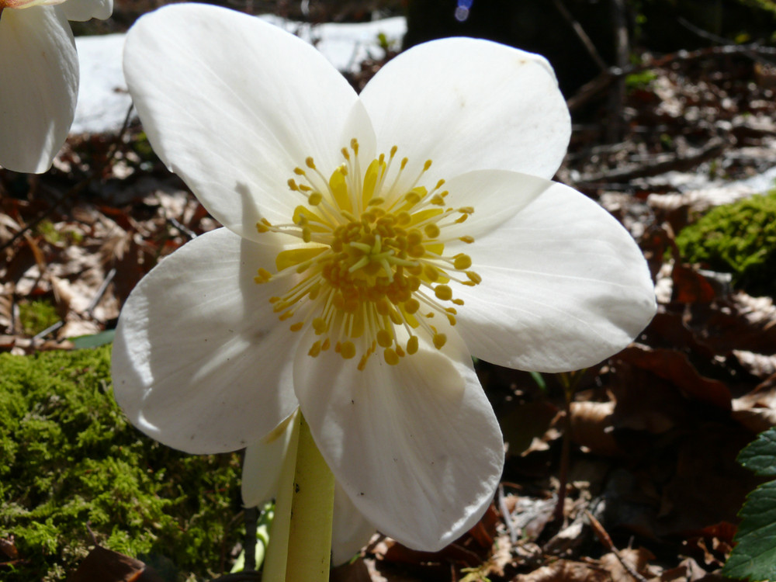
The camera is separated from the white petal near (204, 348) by 4.1 in.
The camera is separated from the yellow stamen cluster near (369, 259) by 4.4 in.
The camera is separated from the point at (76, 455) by 5.2 in.
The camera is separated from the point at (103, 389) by 5.5 in.
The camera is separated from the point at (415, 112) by 4.4 in.
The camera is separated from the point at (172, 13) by 4.0 in.
